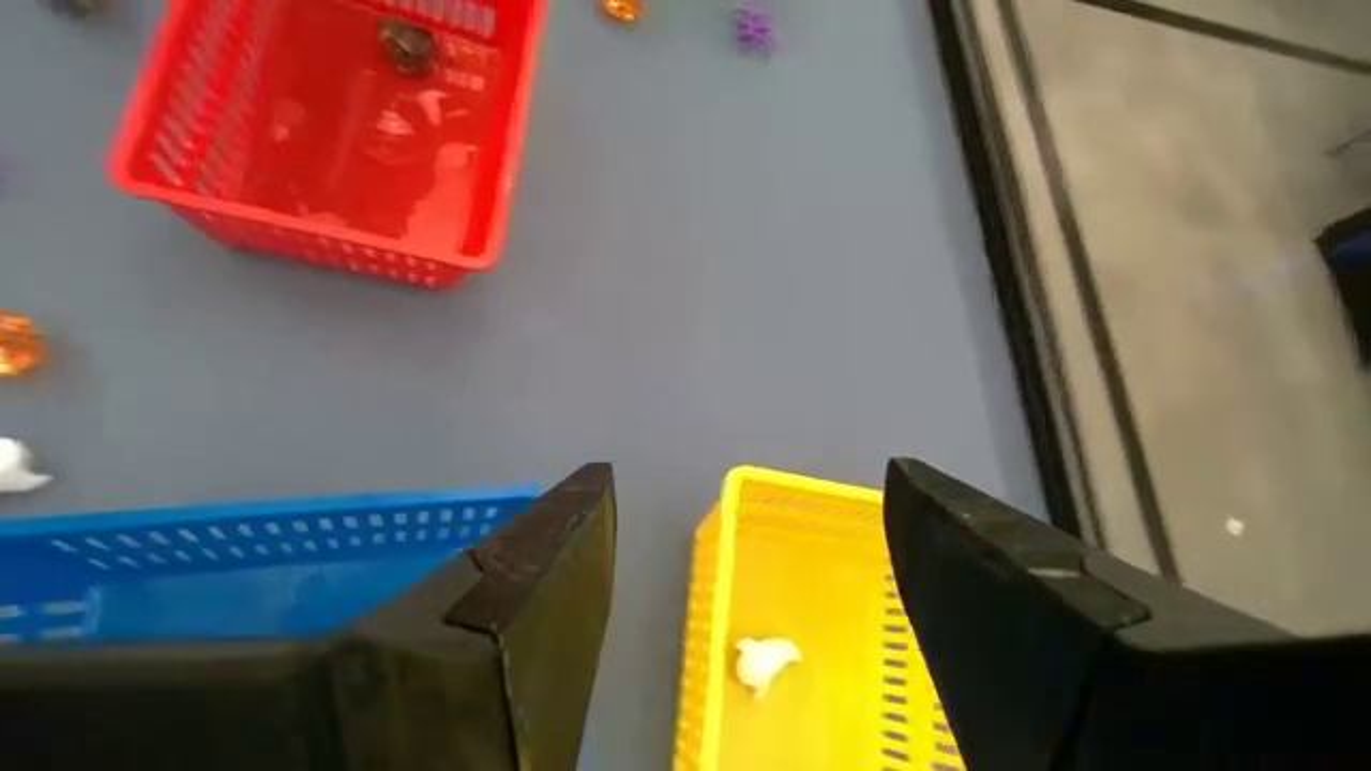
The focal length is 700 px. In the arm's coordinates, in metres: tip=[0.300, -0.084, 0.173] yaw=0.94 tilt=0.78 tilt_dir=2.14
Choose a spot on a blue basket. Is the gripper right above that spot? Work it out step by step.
Blue basket: pixel (236, 560)
Where the gripper would land: (551, 581)
Error right in the image ≈ -0.104 m
Error up in the image ≈ 0.001 m
Image right, in the arm's axes = (cos(yaw), sin(yaw)) = (cos(0.94), sin(0.94)) = (0.590, 0.808)
Image up, in the arm's axes = (-sin(yaw), cos(yaw)) = (-0.808, 0.590)
Move = error right × image right + error up × image up = -0.104 × (0.590, 0.808) + 0.001 × (-0.808, 0.590) = (-0.062, -0.083) m
Goal = tip + move = (0.300, -0.084) + (-0.062, -0.083) = (0.238, -0.167) m
Distance to move = √((-0.062)² + (-0.083)²) = 0.104 m
Lined up (within 0.02 m)? 0.104 ≥ 0.02, so no
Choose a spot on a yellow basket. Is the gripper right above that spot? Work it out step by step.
Yellow basket: pixel (825, 622)
Where the gripper would land: (551, 581)
Error right in the image ≈ 0.121 m
Error up in the image ≈ -0.013 m
Image right, in the arm's axes = (cos(yaw), sin(yaw)) = (cos(0.94), sin(0.94)) = (0.590, 0.808)
Image up, in the arm's axes = (-sin(yaw), cos(yaw)) = (-0.808, 0.590)
Move = error right × image right + error up × image up = 0.121 × (0.590, 0.808) + (-0.013) × (-0.808, 0.590) = (0.082, 0.090) m
Goal = tip + move = (0.300, -0.084) + (0.082, 0.090) = (0.382, 0.006) m
Distance to move = √(0.082² + 0.090²) = 0.122 m
Lined up (within 0.02 m)? 0.122 ≥ 0.02, so no
